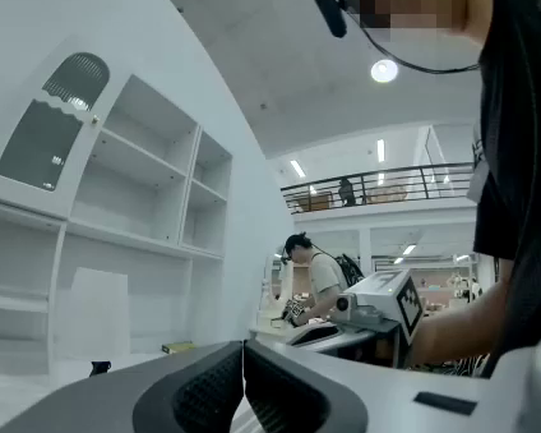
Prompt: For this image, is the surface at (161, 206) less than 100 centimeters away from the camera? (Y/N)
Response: Y.

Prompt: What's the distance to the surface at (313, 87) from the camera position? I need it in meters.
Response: About 3.971 meters.

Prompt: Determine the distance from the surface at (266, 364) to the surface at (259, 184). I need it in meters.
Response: About 1.877 meters.

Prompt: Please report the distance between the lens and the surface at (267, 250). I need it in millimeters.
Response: About 1858 millimeters.

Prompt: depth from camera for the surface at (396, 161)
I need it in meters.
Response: About 4.544 meters.

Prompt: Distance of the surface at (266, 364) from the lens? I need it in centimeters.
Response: About 7.2 centimeters.

